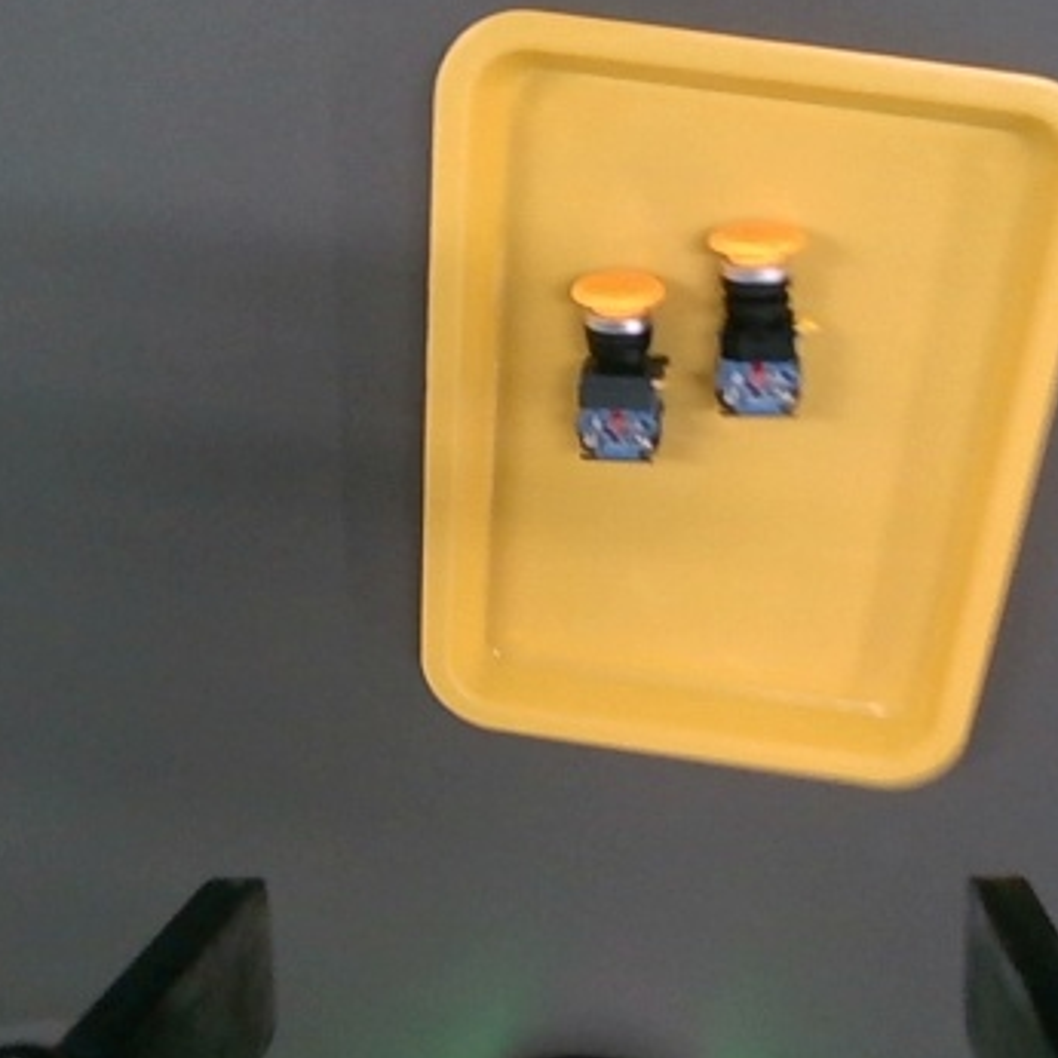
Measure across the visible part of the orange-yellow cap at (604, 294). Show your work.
True size ~ 3.9 cm
Edges: (571, 294), (663, 294)
Apparent size = 663 - 571 = 92 px
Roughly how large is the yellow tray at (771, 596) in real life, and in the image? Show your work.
True size ~ 33.5 cm
Edges: (686, 755), (786, 44)
Apparent size = sqrt((786 - 686)**2 + (755 - 44)**2) = 718 px
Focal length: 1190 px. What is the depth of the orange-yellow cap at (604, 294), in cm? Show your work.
Depth = focal length * true size / apparent size = 1190 * 3.9 / 92 = 50.4 cm
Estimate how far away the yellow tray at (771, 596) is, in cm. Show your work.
Depth = focal length * true size / apparent size = 1190 * 33.5 / 718 = 55.5 cm
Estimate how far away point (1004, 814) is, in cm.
62.3
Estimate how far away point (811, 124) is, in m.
0.49
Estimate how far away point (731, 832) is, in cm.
64.3
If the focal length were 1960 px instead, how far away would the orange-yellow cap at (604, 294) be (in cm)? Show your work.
Depth = focal length * true size / apparent size = 1960 * 3.9 / 92 = 83.1 cm
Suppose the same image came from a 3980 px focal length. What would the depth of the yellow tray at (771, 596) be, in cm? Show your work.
Depth = focal length * true size / apparent size = 3980 * 33.5 / 718 = 185.7 cm
